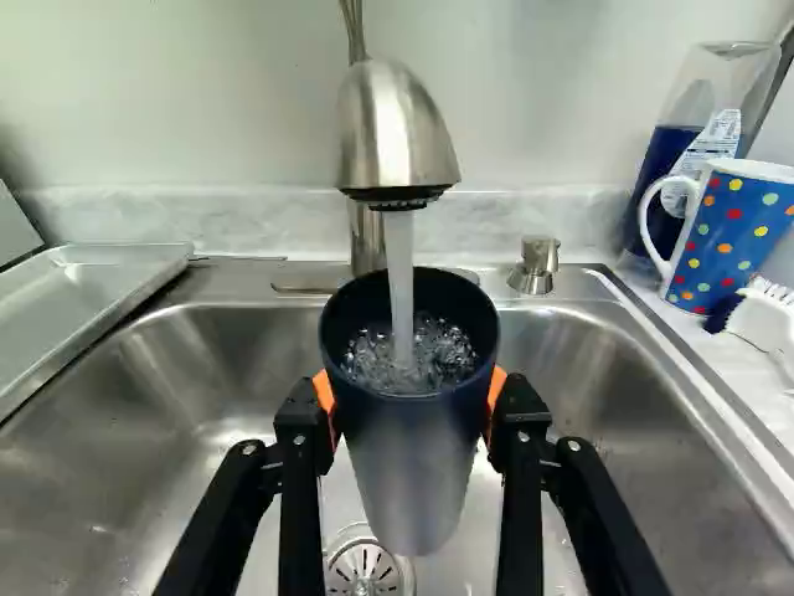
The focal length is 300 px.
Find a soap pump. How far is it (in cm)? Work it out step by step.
Position in the image: (536, 263)
Edge pixels: (528, 293), (541, 236)
Span in the image = √((541 - 528)² + (293 - 236)²) = 58 px
Actual span ≈ 6.6 cm
Depth = focal length × actual span / span in the image = 300 × 6.6 / 58 = 34.1 cm
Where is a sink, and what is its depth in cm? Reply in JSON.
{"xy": [212, 386], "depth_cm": 38.7}
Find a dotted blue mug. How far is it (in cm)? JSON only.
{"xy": [732, 237], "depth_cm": 26.2}
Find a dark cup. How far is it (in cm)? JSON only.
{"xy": [408, 466], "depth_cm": 11.0}
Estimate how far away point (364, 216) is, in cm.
29.2
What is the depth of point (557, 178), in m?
0.398
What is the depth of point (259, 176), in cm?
40.9
